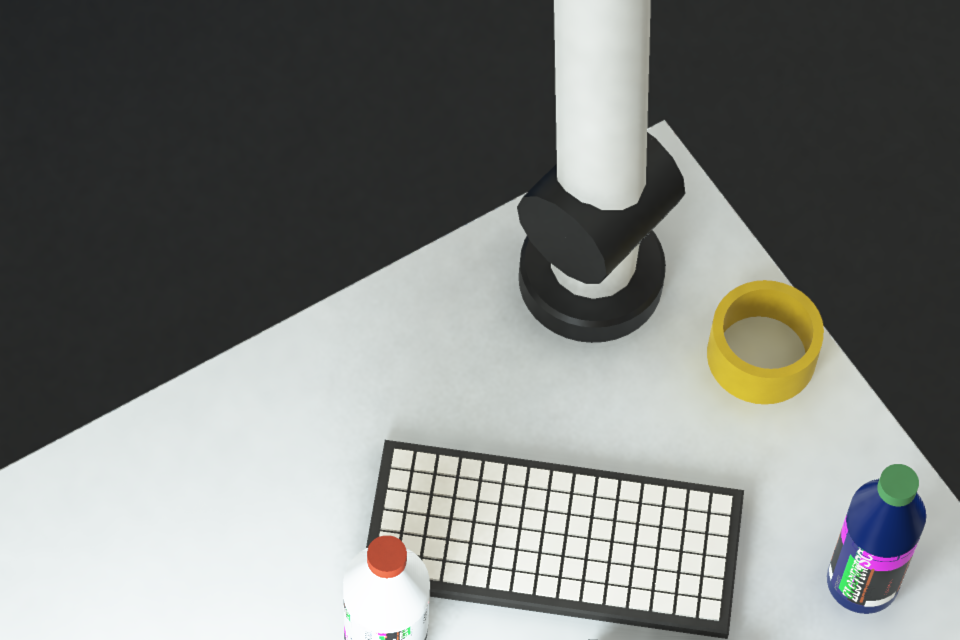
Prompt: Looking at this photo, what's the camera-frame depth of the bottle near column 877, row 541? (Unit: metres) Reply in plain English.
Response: The depth is 2.26 metres.

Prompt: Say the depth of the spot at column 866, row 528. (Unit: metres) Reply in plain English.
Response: Its depth is about 2.26 metres.

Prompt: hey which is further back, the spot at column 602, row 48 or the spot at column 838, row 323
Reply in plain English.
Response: Farther: the spot at column 838, row 323

